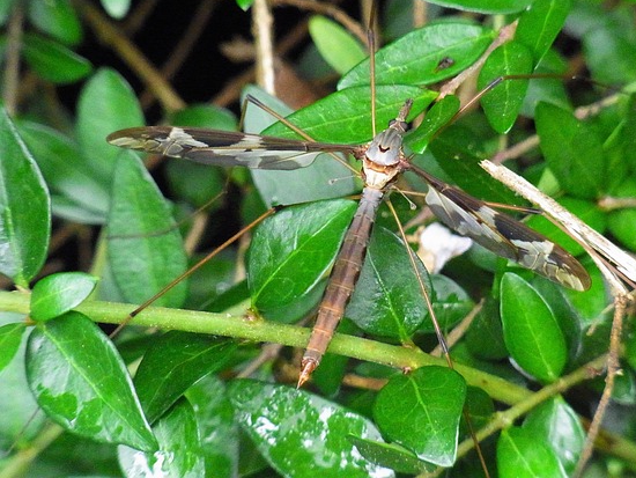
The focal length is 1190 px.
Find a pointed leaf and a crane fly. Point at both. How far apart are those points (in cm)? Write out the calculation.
Pointed leaf: at (143, 236), depth ≈ 13.3 cm
Crane fly: at (371, 198), depth ≈ 13.9 cm
Difference in the image plane ≈ 2.6 cm
Depth difference = 13.9 - 13.3 = 0.6 cm
Straight-line distance = sqrt(difference in the image plane^2 + depth difference^2) = sqrt(2.6^2 + 0.6^2) = 2.7 cm
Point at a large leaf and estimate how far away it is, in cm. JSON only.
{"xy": [84, 382], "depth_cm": 11.4}
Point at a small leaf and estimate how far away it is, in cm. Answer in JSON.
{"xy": [424, 56], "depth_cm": 13.6}
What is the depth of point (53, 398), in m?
0.114
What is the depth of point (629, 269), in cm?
12.5
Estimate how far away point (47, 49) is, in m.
0.164
